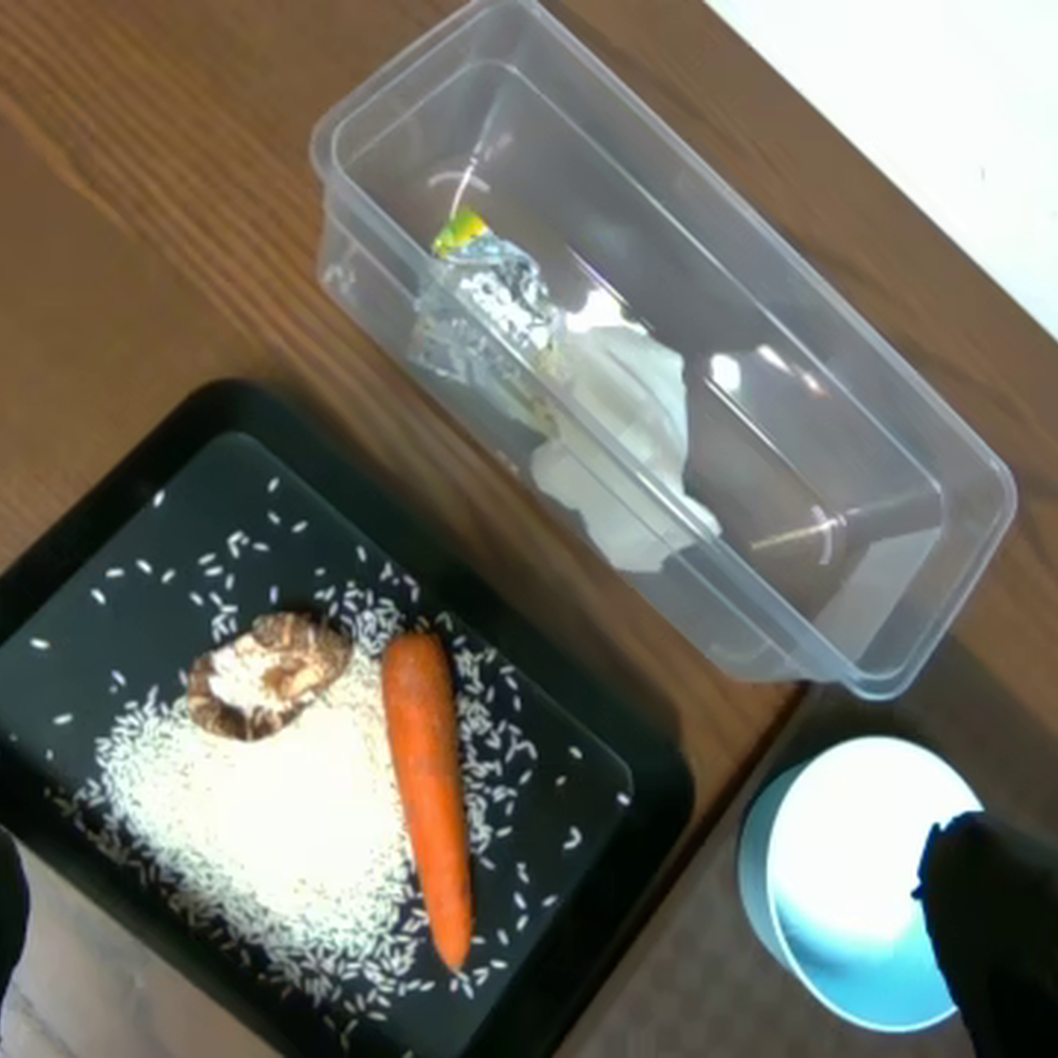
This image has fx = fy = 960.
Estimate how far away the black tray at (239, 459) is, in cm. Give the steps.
Physical span ≈ 29.3 cm
Edges: (48, 534), (598, 985)
Span in the image = √((598 − 48)² + (985 − 534)²) = 711 px
Depth = focal length × physical span ÷ span in the image = 960 × 29.3 ÷ 711 = 39.6 cm
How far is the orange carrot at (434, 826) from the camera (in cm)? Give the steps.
Physical span ≈ 13.6 cm
Edges: (411, 635), (453, 970)
Span in the image = √((453 − 411)² + (970 − 635)²) = 338 px
Depth = focal length × physical span ÷ span in the image = 960 × 13.6 ÷ 338 = 38.6 cm
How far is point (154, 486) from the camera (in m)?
0.404
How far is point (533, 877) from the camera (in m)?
0.412
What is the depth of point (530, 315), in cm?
43.6
